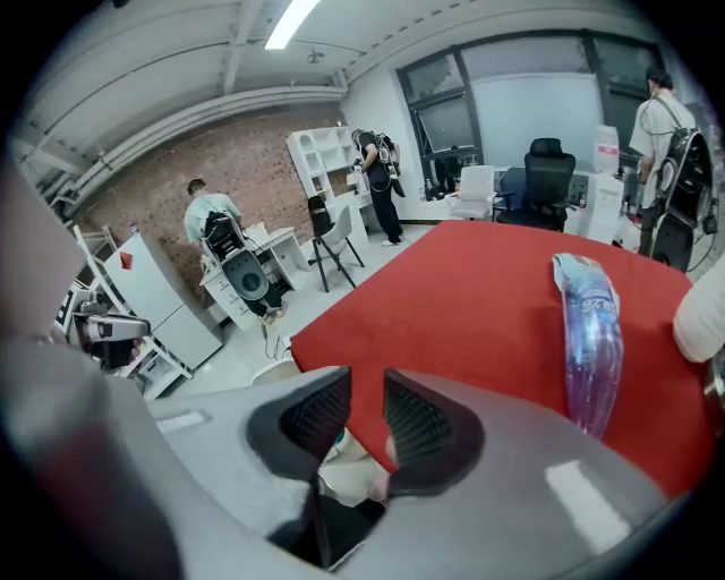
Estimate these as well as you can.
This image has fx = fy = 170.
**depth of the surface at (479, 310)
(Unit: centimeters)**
22.6 centimeters

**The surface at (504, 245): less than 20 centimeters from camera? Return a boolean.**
false

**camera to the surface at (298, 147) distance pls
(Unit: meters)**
1.848 meters

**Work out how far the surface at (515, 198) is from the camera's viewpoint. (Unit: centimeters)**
127.9 centimeters

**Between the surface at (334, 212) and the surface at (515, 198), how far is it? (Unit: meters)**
2.131 meters

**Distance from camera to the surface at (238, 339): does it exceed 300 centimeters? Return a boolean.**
false

